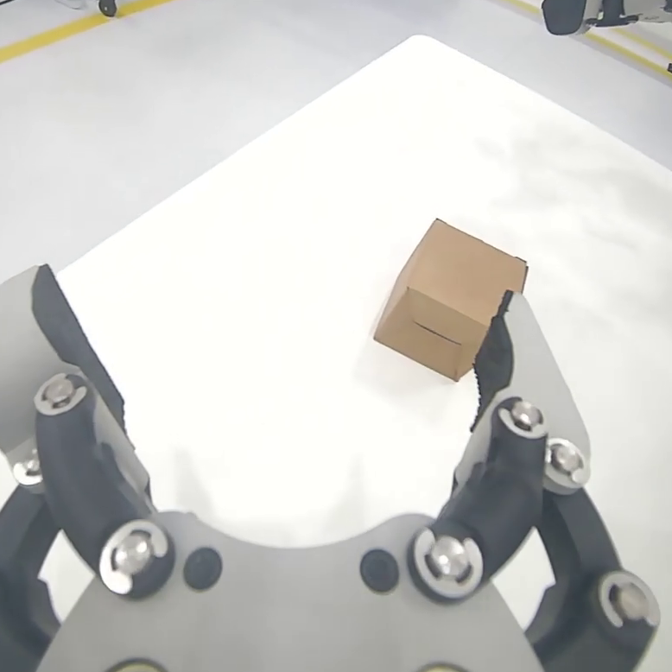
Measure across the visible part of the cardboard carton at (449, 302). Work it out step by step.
Physical size ≈ 10.8 cm
Edge pixels: (419, 362), (481, 241)
Size in pixels = √((481 - 419)² + (362 - 241)²) = 136 px
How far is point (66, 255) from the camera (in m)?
1.07
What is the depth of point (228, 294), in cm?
35.6
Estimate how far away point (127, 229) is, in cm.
37.9
